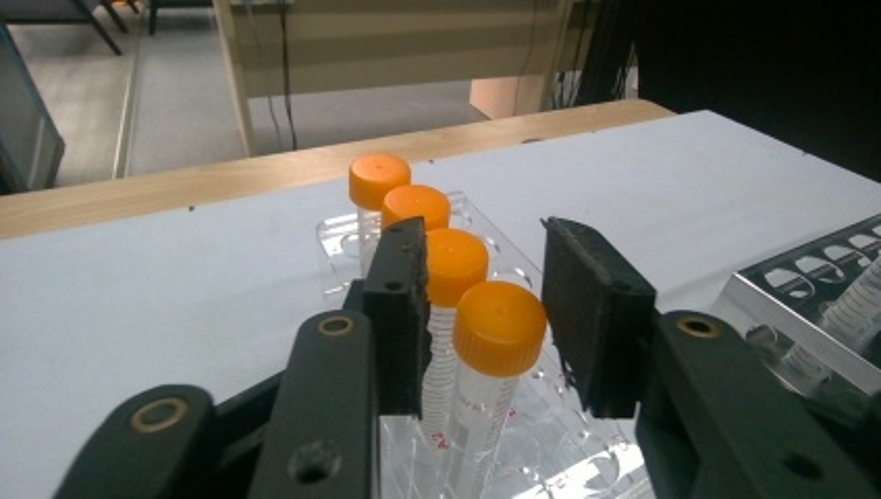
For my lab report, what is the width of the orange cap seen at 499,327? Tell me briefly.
0.7 inches wide.

